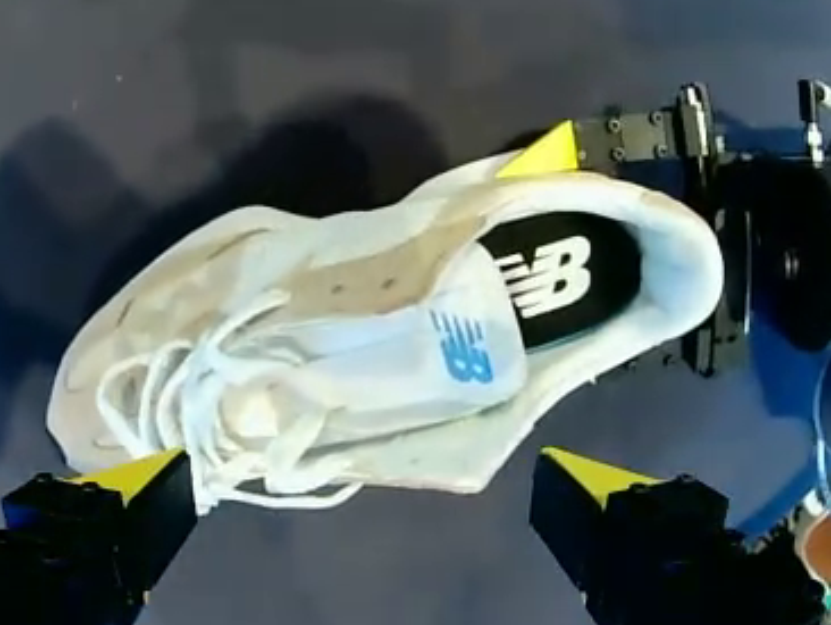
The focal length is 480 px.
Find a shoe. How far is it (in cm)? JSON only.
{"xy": [389, 344], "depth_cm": 14.1}
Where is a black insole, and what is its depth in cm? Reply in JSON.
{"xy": [566, 262], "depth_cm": 19.7}
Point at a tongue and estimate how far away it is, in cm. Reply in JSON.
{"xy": [441, 360], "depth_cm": 14.1}
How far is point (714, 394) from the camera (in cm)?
28.3
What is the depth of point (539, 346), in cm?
18.7
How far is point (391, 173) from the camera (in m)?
0.23
